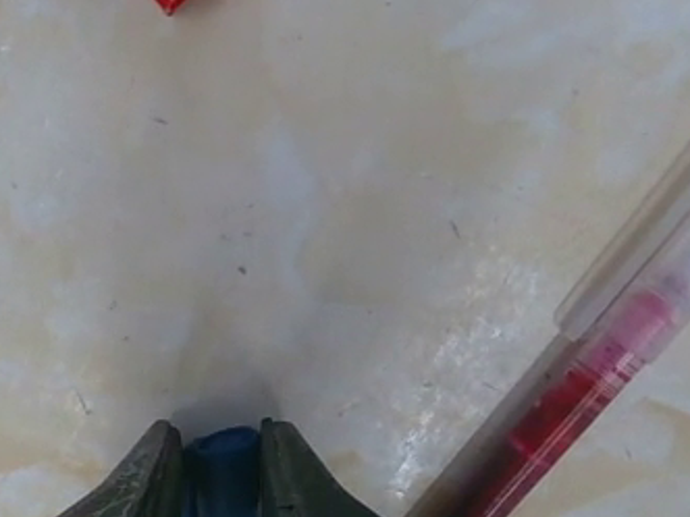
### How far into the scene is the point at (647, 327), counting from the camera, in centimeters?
~14.7 centimetres

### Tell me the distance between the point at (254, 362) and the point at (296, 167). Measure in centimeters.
~3.6 centimetres

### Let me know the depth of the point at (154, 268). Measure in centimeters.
~14.0 centimetres

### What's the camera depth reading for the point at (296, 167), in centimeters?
~14.0 centimetres

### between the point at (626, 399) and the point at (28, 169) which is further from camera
the point at (626, 399)

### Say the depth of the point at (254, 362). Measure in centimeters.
~14.6 centimetres

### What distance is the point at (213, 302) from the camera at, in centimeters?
~14.2 centimetres

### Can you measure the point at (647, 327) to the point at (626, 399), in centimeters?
~1.8 centimetres

